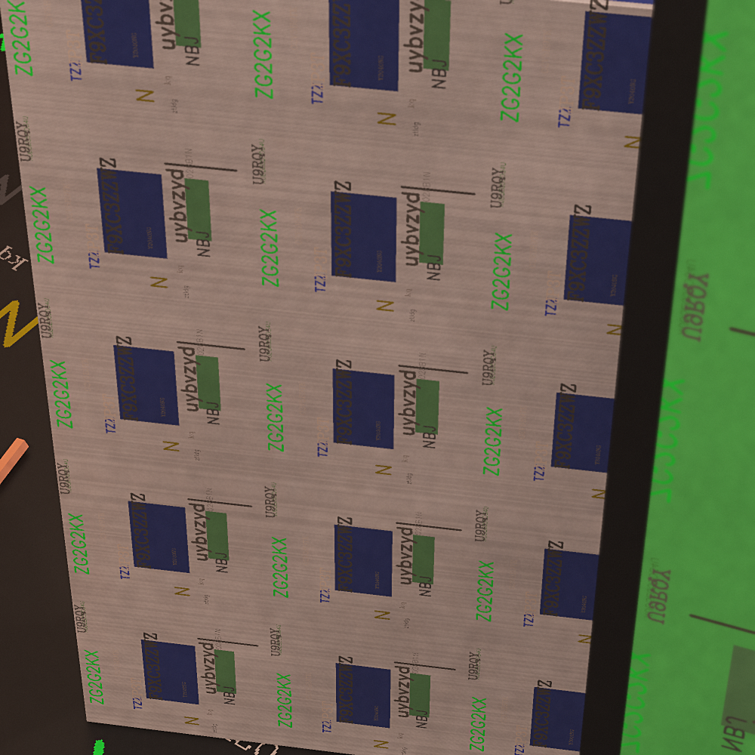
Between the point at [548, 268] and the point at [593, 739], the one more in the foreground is the point at [593, 739].
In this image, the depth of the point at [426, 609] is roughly 28 in.
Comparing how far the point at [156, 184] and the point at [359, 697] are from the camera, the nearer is the point at [156, 184].
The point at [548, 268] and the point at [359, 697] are 7 in apart.
